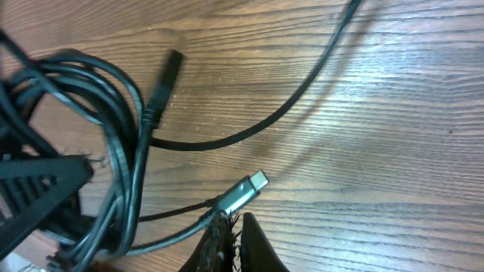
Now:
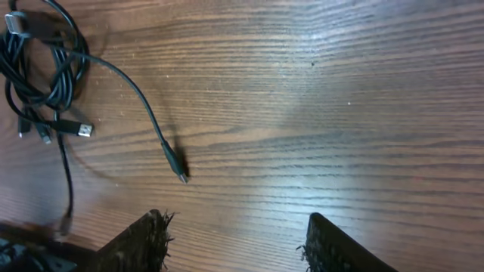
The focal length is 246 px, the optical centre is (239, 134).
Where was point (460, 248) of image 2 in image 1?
out of view
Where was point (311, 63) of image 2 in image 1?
[449, 131]
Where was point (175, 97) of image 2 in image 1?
[281, 150]
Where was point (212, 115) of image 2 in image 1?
[322, 171]
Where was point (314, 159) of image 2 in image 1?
[444, 231]
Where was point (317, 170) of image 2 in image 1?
[447, 245]
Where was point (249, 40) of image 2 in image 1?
[376, 103]
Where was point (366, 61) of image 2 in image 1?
out of view
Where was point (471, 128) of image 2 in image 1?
out of view
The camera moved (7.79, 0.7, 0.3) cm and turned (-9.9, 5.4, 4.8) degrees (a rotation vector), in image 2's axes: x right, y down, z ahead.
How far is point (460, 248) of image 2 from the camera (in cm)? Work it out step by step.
In image 1: out of view, so can't triangulate
Estimated depth ≈ 18.2 cm
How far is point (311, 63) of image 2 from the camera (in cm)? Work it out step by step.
In image 1: (449, 131)
Lens distortion: small
Corrected for the turn = (449, 131) rotated by (9.9, -5.4, -4.8) degrees = (413, 74)
Shift in x = 413 − 311 = 102 px
Pixels from centre = 413 − 239 = 174 px
Depth = (focal length × move right − pixels from centre × move ahead) / shift = (246 × 7.79 − 174 × 0.3) / 102 = (1916.34 − 52.2) / 102 = 1864.14 / 102 = 18.3 cm
